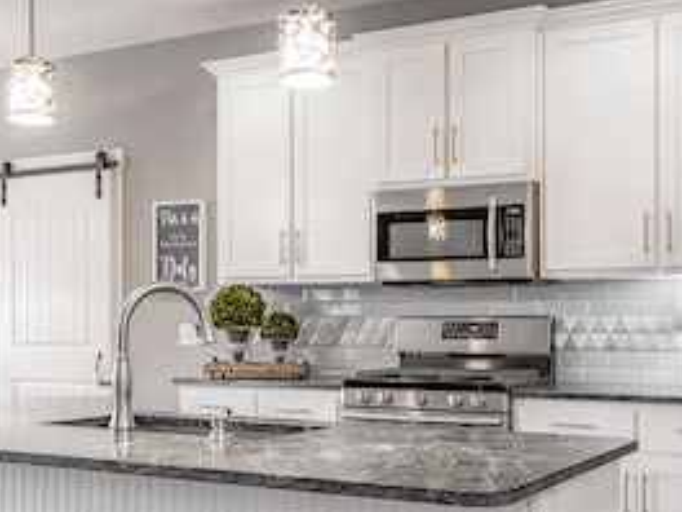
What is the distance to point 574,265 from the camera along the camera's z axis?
4.42m

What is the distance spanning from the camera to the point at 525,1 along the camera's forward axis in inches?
190

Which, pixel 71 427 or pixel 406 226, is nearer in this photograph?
pixel 71 427

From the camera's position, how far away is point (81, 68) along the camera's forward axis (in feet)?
19.7

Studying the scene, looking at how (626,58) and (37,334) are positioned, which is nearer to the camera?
(626,58)

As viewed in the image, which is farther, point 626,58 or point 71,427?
point 626,58

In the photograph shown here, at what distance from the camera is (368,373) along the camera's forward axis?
483 cm

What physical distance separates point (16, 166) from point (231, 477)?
456 cm

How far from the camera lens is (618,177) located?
4330 millimetres

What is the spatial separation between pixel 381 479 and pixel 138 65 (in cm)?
432

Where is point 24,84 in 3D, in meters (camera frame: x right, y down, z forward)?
(-0.85, -0.46, 2.91)

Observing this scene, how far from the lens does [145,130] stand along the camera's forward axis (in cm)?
578

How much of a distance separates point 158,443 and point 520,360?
2.57 meters

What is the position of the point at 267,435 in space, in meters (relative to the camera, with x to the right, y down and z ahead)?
(-0.19, 0.46, 2.71)

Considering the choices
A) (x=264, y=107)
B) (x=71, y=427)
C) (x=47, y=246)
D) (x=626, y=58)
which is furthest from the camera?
(x=47, y=246)

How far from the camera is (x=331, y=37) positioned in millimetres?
2607

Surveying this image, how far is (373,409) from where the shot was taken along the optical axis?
4.42m

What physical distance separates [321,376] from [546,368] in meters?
1.14

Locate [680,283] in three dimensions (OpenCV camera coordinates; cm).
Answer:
(139, 12, 449)

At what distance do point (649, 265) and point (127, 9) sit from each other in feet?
8.87

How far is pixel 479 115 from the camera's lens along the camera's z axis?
4.56 m

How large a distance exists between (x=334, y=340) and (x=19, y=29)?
2.25m

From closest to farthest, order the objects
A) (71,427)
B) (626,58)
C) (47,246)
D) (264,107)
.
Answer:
(71,427) → (626,58) → (264,107) → (47,246)
